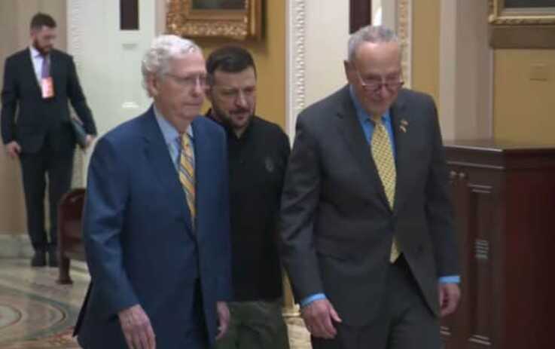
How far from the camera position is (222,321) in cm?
433

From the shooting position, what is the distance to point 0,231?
11.7 m

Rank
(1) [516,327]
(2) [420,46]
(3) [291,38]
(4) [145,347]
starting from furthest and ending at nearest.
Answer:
(3) [291,38] > (2) [420,46] > (1) [516,327] > (4) [145,347]

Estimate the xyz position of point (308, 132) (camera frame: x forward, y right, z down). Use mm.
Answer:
(4359, 95, -130)

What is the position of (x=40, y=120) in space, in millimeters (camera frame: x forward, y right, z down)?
(10828, -1812, -414)

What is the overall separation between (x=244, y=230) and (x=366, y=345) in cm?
60

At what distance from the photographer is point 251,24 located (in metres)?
9.88

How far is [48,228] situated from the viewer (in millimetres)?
11523

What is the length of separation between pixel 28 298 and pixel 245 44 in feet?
7.61

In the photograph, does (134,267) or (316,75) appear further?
(316,75)

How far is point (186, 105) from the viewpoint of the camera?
13.6ft

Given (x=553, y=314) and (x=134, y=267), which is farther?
(x=553, y=314)

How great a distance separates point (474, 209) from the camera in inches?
261

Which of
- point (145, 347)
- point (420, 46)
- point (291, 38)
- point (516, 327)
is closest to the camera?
point (145, 347)

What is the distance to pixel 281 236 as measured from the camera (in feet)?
14.3

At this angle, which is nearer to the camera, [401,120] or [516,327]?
[401,120]

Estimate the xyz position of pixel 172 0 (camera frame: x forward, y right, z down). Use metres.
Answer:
(10.31, -0.77, -1.27)

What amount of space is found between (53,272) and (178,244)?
6749 millimetres

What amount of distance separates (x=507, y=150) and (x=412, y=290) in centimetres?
215

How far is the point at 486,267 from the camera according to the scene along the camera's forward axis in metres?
6.60

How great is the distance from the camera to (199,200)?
4.23m

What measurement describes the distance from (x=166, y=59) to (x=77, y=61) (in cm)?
763

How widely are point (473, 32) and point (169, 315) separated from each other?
4138 mm
